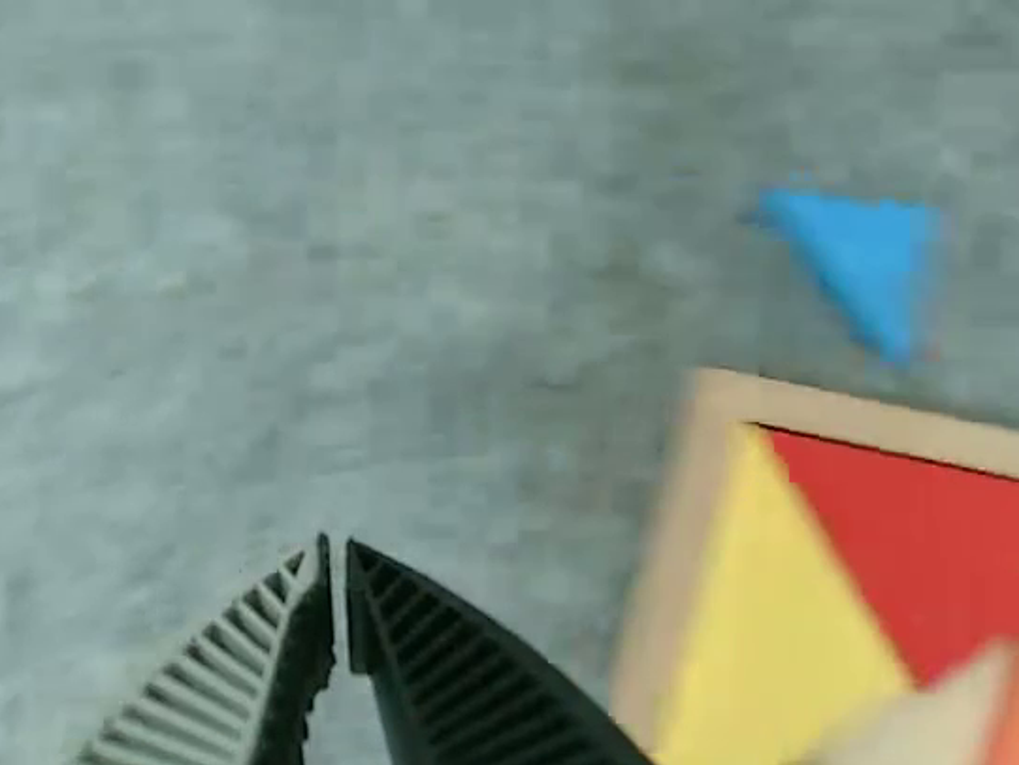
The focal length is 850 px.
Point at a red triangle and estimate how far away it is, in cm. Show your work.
Pixel: (927, 536)
Opposite edges: (846, 565), (992, 475)
Span in pixels = √((992 - 846)² + (565 - 475)²) = 172 px
True span ≈ 4.0 cm
Distance = focal length × true span / span in pixels = 850 × 4.0 / 172 = 19.8 cm
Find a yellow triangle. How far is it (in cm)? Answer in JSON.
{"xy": [790, 660], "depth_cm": 18.6}
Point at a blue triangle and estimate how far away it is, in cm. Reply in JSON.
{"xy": [865, 249], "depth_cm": 19.3}
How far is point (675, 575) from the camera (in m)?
0.191
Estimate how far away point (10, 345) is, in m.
0.191
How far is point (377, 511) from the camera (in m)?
0.191
